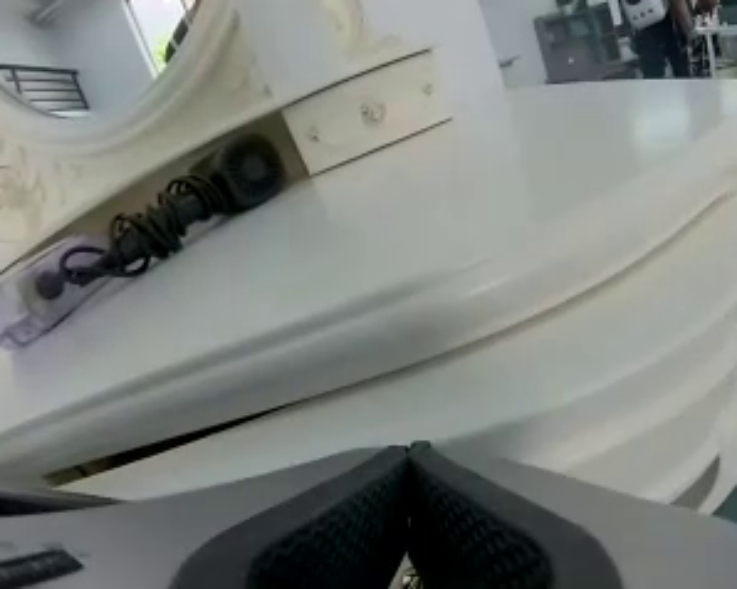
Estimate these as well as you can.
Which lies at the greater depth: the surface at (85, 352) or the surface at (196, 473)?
The surface at (85, 352)
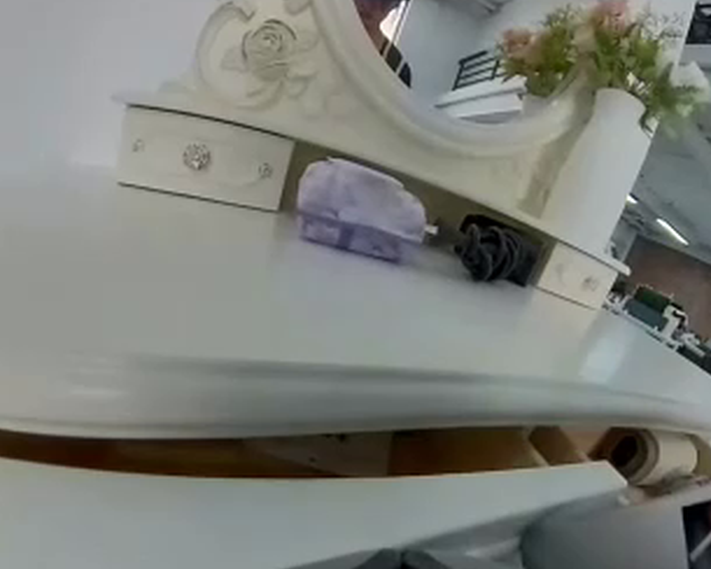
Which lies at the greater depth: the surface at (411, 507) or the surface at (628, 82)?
The surface at (628, 82)
